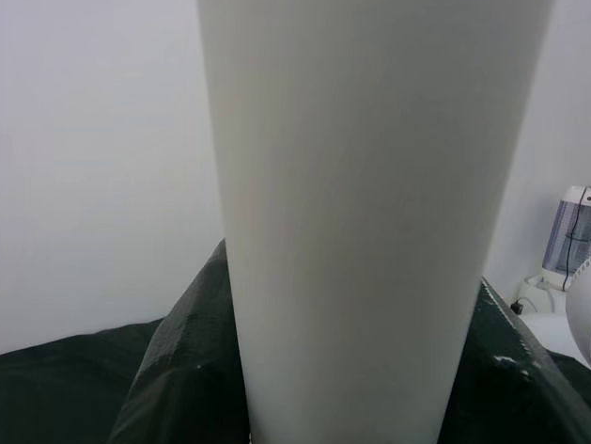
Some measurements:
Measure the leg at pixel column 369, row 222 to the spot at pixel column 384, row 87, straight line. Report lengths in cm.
1.8
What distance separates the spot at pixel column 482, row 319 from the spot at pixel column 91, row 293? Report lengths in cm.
57.2
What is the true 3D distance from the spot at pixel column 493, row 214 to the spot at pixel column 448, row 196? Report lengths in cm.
1.1
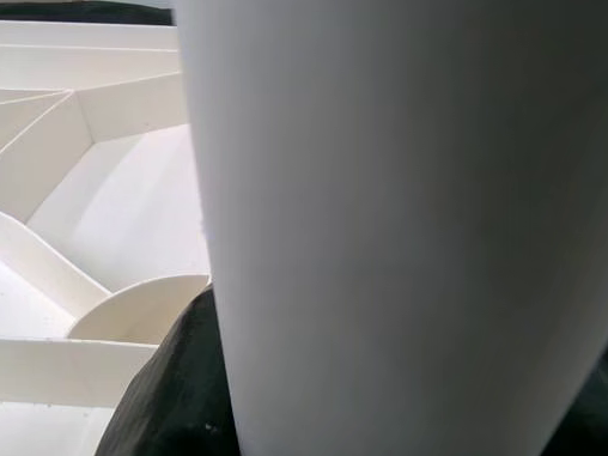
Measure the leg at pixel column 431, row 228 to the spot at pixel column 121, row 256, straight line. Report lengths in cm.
23.3
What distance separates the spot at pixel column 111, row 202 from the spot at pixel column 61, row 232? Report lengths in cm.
3.6
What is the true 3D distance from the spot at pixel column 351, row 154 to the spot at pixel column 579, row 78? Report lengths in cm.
2.0
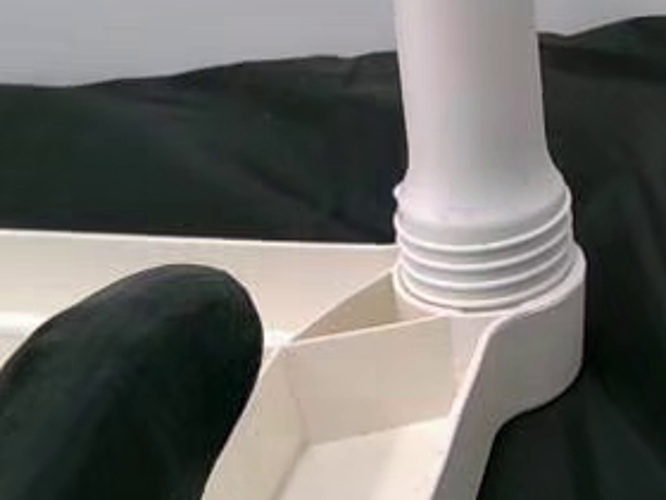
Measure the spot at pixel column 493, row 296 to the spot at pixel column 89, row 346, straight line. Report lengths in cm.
17.8
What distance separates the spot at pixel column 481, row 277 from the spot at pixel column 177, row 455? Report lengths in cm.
17.1
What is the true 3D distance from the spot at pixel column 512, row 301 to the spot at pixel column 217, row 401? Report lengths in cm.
16.6
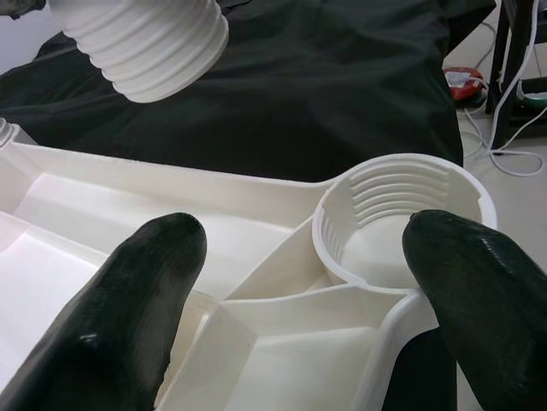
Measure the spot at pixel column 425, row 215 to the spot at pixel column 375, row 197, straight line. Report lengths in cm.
4.7
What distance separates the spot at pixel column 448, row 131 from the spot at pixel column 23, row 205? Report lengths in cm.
32.5
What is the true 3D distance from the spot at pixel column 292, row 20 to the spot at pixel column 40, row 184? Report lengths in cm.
31.2
